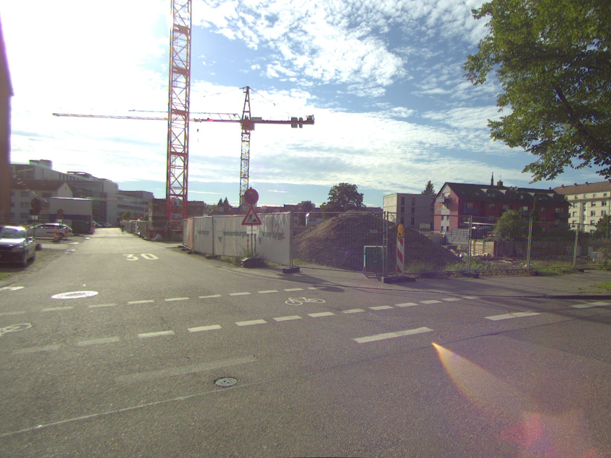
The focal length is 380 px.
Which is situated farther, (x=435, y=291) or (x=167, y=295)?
(x=435, y=291)

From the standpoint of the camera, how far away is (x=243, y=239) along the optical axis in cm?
1644

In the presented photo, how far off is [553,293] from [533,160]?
386 inches

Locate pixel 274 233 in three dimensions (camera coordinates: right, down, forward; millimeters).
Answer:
(-1127, 163, 13824)

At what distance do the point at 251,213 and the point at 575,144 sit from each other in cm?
1263

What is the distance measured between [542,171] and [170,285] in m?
16.6

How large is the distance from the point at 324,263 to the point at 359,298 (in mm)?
6626

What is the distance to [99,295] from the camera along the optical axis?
8.44 m

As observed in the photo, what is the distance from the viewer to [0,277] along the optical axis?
11389 millimetres

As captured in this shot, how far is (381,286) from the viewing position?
32.4 ft

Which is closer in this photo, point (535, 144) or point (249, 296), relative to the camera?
point (249, 296)

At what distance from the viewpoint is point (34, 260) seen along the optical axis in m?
16.4

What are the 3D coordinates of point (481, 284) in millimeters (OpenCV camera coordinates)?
(5027, 1514, 10441)

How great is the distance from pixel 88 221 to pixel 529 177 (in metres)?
73.5

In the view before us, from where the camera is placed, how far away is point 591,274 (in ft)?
45.3

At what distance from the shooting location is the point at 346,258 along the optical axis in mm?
17061

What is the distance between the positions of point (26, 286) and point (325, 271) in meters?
7.98

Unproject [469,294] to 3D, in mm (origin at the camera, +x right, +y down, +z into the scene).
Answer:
(4038, 1532, 8992)

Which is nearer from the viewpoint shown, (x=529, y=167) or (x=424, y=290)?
(x=424, y=290)

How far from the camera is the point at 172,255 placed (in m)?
18.4

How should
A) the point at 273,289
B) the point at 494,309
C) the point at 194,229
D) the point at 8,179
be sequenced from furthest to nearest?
the point at 8,179, the point at 194,229, the point at 273,289, the point at 494,309

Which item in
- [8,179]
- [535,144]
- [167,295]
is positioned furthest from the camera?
[8,179]

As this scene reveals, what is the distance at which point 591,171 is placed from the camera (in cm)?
1407
